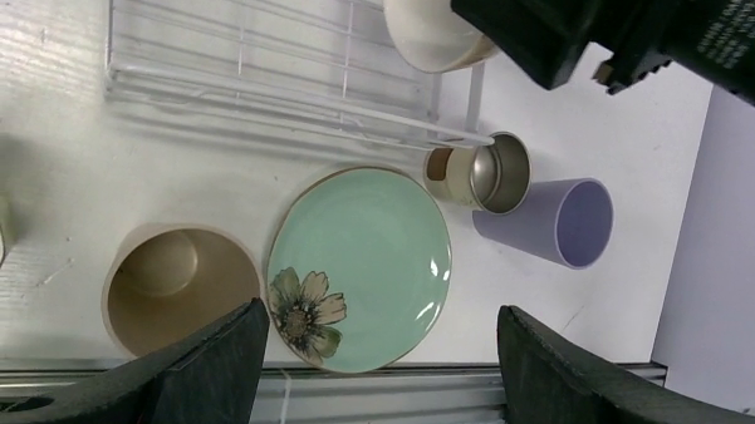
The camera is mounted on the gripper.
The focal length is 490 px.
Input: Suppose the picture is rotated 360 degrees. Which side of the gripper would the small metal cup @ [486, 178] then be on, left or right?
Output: right
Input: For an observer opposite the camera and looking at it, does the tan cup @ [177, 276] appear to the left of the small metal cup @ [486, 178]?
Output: no
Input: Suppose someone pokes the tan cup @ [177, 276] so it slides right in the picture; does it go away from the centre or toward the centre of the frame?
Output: toward the centre
